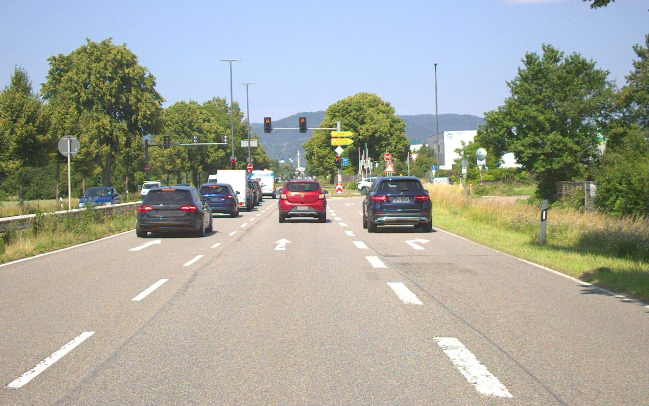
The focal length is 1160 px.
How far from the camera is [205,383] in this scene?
862 cm

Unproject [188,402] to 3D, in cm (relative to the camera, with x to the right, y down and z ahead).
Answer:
(-92, 139, 797)

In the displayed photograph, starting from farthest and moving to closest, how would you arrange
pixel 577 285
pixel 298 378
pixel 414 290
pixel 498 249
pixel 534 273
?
1. pixel 498 249
2. pixel 534 273
3. pixel 577 285
4. pixel 414 290
5. pixel 298 378

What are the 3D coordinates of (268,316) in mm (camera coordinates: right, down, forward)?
(-601, 1298, 12902)

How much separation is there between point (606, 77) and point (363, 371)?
60.2 meters

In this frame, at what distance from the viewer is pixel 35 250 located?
23.3 metres

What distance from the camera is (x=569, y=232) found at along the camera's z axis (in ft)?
94.9

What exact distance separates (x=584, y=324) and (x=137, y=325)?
468 cm

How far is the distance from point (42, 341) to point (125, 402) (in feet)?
10.4

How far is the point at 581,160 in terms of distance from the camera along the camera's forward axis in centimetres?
6394

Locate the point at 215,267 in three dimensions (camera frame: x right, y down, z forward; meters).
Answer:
(-1.81, 1.16, 19.63)

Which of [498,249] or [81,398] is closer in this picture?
[81,398]

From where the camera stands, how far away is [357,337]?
1131 cm

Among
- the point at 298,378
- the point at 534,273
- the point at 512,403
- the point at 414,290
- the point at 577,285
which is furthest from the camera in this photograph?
the point at 534,273

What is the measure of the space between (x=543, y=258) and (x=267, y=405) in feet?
47.3

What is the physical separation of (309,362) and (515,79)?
57605 millimetres

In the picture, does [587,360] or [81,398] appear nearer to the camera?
[81,398]

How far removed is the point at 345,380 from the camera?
8772 millimetres

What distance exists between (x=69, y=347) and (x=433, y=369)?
132 inches

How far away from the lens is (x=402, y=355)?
1022 cm

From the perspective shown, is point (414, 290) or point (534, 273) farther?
point (534, 273)

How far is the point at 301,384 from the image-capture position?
8534 mm

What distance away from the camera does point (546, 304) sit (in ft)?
46.8
